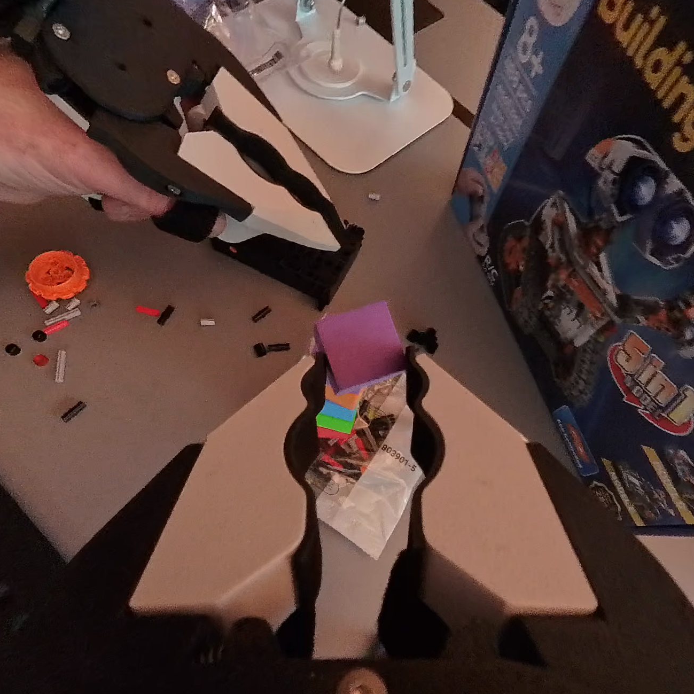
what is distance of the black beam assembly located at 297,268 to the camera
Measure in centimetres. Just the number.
34.2
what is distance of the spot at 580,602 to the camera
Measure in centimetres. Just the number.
5.8
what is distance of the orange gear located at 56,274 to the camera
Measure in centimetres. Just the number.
32.9
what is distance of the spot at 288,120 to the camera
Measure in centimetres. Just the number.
43.6
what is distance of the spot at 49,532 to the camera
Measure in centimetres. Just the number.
26.1
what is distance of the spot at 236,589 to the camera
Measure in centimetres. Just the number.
6.1
